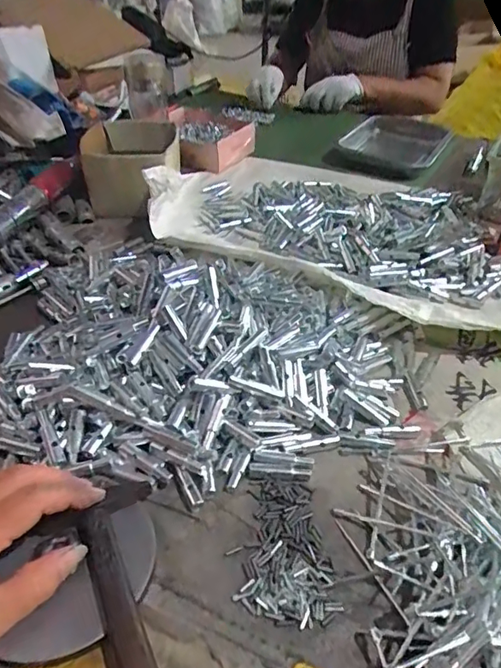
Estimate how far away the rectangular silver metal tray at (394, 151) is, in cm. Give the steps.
Opposite edges: (345, 134), (439, 157)
Real size ≈ 19.3 cm
Apparent size = √((439 - 345)² + (157 - 134)²) = 97 px
Focal length ≈ 500 px
Distance from the camera = focal length · real size / apparent size = 500 · 19.3 / 97 = 99.5 cm
